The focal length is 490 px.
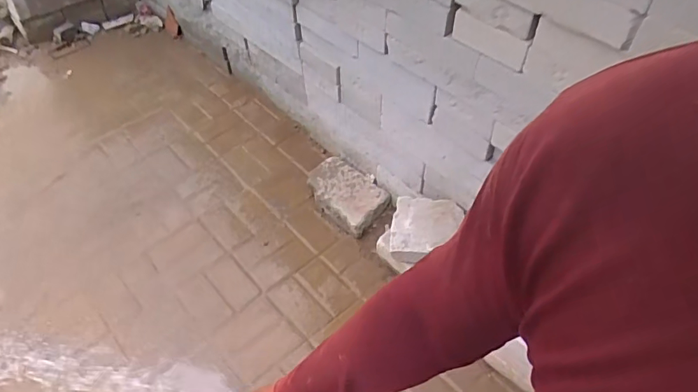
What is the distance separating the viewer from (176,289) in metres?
1.609

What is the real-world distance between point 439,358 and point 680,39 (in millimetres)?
742

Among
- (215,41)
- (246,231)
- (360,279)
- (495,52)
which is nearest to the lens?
(495,52)

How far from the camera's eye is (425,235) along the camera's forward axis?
4.778 ft

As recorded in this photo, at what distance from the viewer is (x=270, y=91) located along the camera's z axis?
2289mm

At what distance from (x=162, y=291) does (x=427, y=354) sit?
4.337ft

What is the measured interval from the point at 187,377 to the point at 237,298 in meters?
0.871

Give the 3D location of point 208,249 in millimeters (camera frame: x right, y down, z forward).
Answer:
(-501, 190, 1737)

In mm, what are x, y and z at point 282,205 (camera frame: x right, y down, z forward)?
(-253, 35, 1847)

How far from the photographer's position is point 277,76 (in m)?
2.203

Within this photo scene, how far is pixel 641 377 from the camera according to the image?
0.209m

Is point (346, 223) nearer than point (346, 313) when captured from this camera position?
No

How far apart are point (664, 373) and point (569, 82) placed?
1.015 m

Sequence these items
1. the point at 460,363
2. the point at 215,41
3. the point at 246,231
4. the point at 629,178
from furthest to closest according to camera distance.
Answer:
the point at 215,41
the point at 246,231
the point at 460,363
the point at 629,178

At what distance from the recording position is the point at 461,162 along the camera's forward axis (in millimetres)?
1446

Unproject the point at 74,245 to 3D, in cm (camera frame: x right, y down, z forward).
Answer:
(-98.6, 17.9, 174.7)

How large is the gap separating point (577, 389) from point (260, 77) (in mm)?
2237

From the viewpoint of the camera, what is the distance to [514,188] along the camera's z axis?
0.276m

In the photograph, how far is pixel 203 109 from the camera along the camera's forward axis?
2.376 m

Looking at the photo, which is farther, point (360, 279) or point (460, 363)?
point (360, 279)

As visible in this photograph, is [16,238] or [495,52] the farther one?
[16,238]

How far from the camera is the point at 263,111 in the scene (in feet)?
7.350

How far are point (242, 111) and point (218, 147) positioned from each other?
0.644ft
